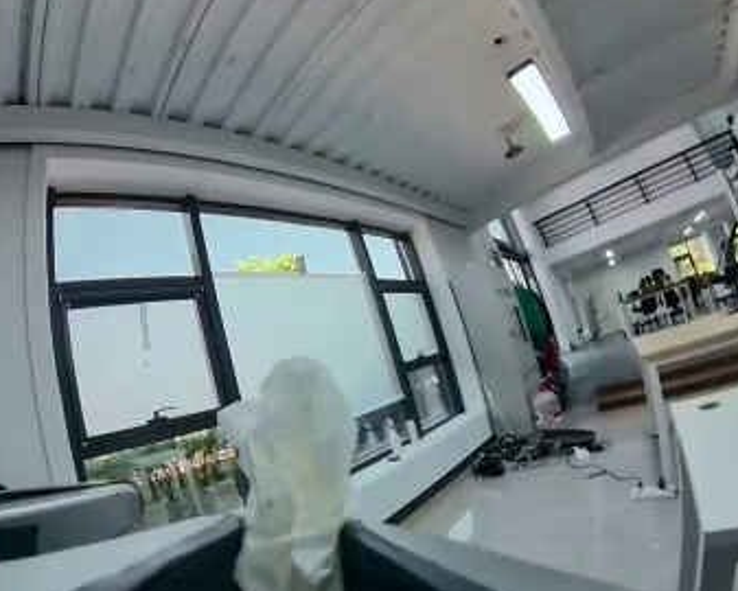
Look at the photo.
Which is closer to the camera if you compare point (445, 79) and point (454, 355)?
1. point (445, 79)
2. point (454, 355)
1.
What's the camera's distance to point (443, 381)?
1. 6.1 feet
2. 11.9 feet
2.
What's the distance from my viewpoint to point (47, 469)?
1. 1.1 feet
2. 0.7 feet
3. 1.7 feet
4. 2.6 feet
4.
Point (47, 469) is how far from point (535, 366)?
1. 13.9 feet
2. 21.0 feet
1.
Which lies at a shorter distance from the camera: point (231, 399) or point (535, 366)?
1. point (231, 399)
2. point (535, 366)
1.
